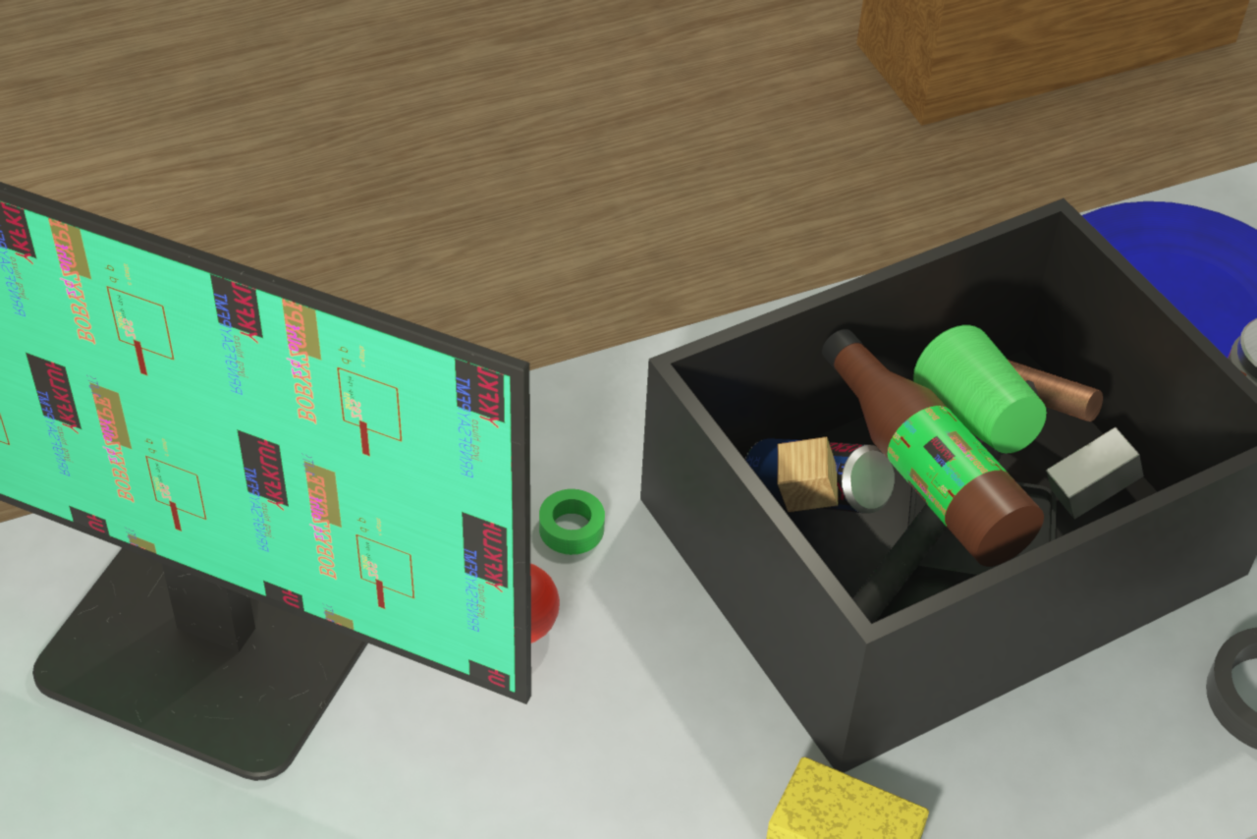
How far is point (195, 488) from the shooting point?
1.350 m

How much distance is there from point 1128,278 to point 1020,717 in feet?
1.200

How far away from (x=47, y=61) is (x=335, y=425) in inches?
86.18

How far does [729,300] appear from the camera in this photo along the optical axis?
288.8cm

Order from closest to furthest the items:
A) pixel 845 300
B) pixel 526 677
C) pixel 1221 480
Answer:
pixel 526 677, pixel 1221 480, pixel 845 300

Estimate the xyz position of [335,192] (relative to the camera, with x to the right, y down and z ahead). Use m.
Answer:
(-0.448, -0.347, 3.014)

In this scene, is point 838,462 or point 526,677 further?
point 838,462

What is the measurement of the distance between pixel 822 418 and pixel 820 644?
1.010 ft

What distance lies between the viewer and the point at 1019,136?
10.356 feet

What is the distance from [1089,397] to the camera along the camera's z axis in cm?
160.1

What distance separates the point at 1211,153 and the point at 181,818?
2241 millimetres

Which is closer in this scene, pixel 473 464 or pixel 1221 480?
pixel 473 464

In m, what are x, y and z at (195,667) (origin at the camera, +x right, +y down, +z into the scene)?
(-0.329, 0.189, 1.501)

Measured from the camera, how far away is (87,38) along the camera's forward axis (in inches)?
127.57

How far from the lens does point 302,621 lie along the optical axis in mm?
1533

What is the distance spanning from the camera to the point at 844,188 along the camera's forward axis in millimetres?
3059

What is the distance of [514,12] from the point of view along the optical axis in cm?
332.6
